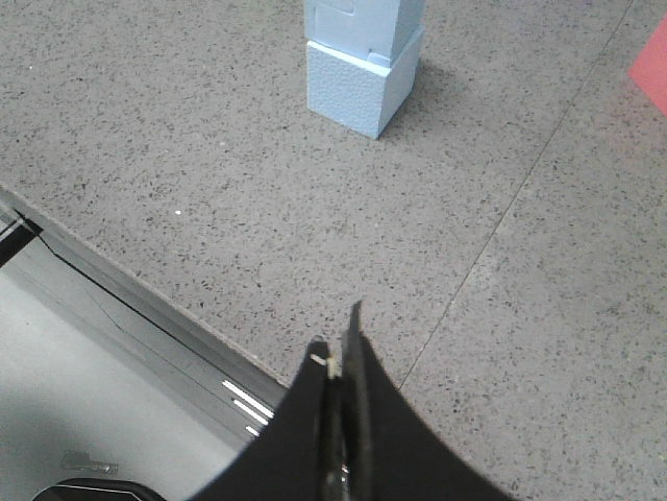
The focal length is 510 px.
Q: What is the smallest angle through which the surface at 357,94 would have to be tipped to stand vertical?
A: ~1 degree.
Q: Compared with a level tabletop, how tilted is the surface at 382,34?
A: ~89 degrees.
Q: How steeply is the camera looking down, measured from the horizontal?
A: ~61 degrees.
